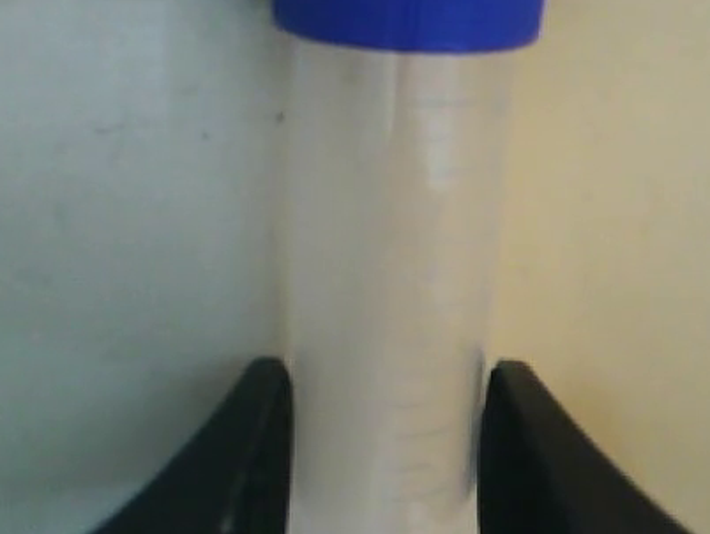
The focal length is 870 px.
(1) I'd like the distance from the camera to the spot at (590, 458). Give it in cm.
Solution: approximately 9.1 cm
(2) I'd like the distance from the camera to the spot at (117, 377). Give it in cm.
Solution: approximately 11.0 cm
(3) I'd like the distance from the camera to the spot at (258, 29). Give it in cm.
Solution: approximately 10.0 cm
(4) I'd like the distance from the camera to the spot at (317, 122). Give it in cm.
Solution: approximately 10.2 cm
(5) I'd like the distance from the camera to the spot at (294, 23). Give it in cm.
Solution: approximately 8.8 cm
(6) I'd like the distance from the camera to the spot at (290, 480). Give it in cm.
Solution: approximately 8.8 cm
